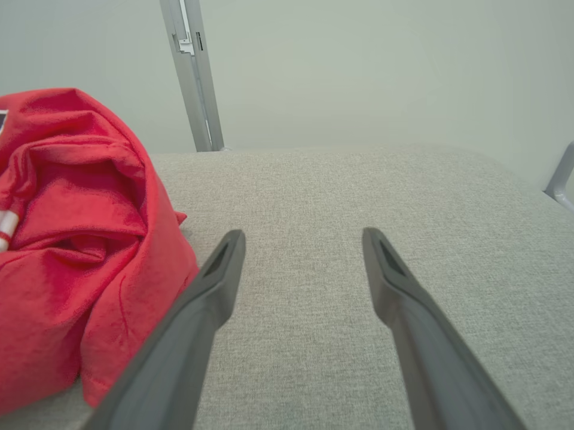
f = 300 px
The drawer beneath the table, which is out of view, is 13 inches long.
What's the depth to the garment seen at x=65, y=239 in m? Looks like 0.163 m.
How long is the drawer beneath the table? 13 inches
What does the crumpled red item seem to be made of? Soft fabric
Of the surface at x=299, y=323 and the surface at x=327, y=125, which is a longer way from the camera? That would be the surface at x=327, y=125.
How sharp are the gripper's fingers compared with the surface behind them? Blurrier, out of focus
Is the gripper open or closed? The gripper is open.
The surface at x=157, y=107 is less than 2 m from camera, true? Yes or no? yes
